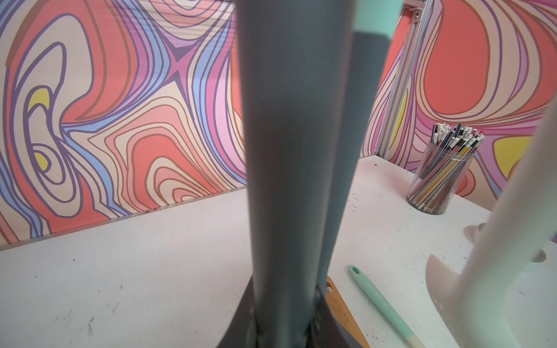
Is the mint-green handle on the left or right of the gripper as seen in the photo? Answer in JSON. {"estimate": "right"}
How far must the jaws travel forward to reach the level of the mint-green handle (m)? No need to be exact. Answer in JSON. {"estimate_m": 0.14}
